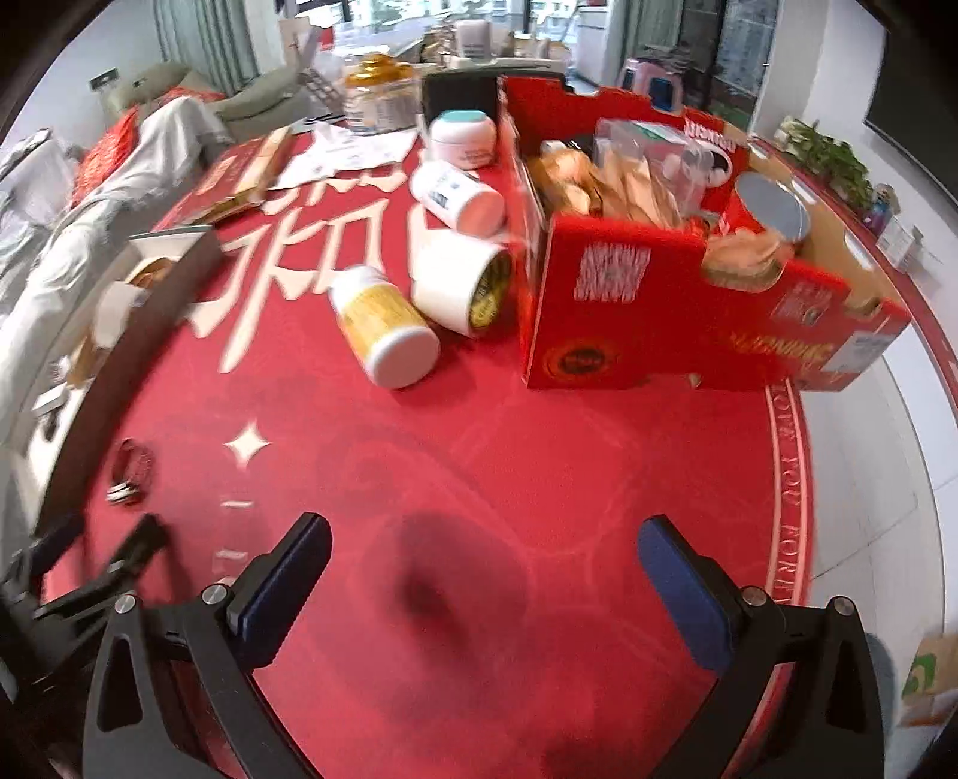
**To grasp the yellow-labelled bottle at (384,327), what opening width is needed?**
About 3.4 cm.

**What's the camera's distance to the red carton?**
About 12.8 cm.

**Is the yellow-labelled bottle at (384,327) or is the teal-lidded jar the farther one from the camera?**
The teal-lidded jar.

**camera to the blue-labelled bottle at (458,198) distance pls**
About 20.3 cm.

